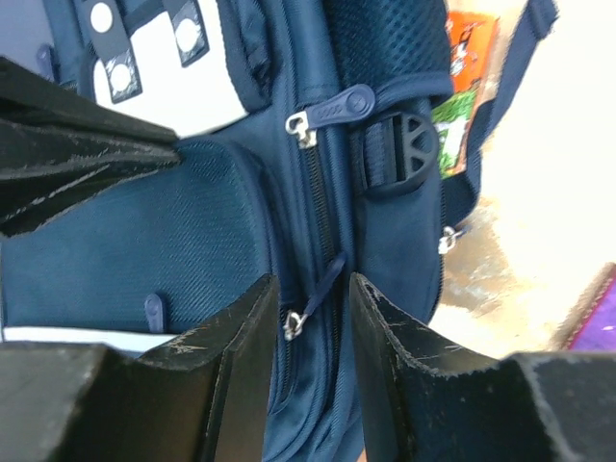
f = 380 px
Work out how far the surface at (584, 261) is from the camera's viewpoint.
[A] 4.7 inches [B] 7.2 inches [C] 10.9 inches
[B] 7.2 inches

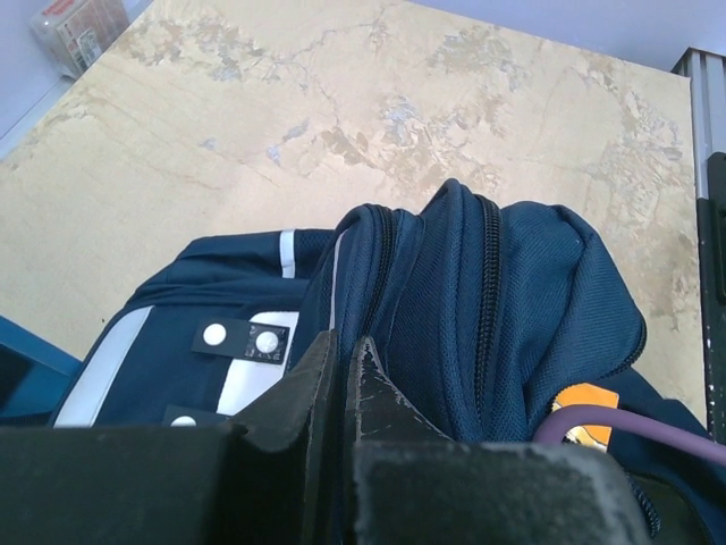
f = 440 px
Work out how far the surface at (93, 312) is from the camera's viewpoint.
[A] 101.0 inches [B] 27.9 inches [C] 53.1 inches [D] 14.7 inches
[D] 14.7 inches

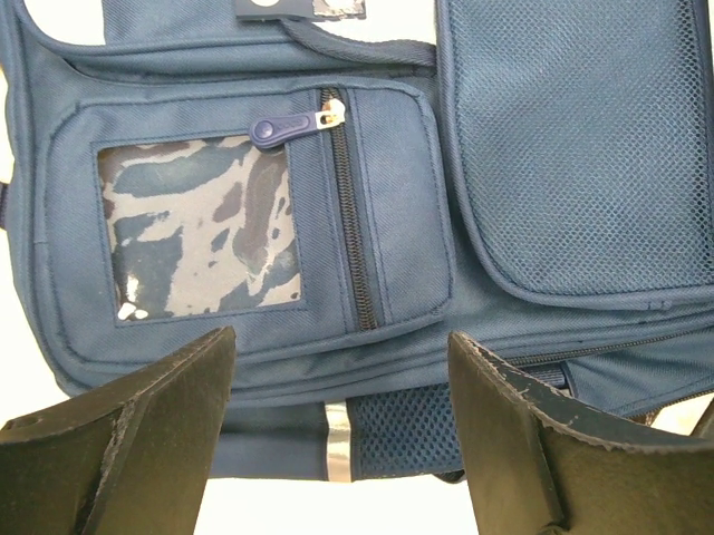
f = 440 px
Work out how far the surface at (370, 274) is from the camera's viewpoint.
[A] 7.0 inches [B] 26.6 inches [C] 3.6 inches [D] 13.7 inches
[A] 7.0 inches

